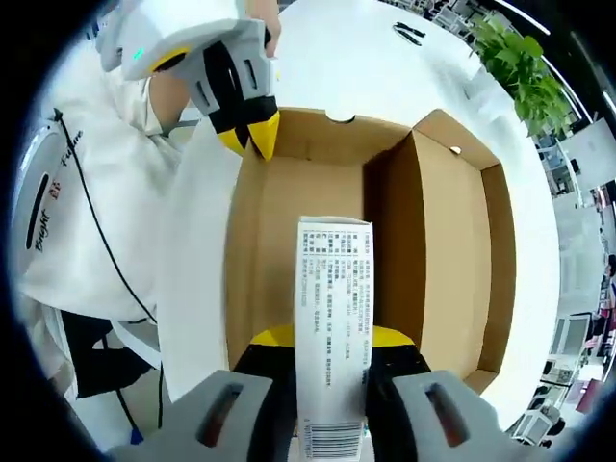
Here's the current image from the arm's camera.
From the viewpoint of this photo, the spot at pixel 250,247 is 20 cm away.
Relative to the camera, the spot at pixel 171,161 sits at a depth of 25 cm.
From the viewpoint of this photo, the spot at pixel 224,134 is 15 cm away.
By my estimate, the spot at pixel 275,270 is 22 cm from the camera.
From the lens, the spot at pixel 472,372 is about 17 cm away.
Seen from the camera, the spot at pixel 168,311 lies at a depth of 19 cm.
Relative to the camera, the spot at pixel 454,153 sits at a depth of 20 cm.
As the crow flies, the spot at pixel 171,161 to the spot at pixel 454,153 is 42 cm.
